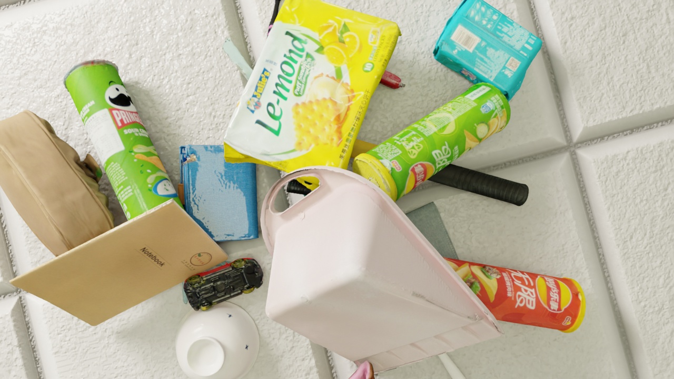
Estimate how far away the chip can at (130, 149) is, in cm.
62.9
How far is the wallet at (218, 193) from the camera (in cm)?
66.0
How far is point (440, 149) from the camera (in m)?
0.57
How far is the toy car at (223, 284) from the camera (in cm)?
66.0
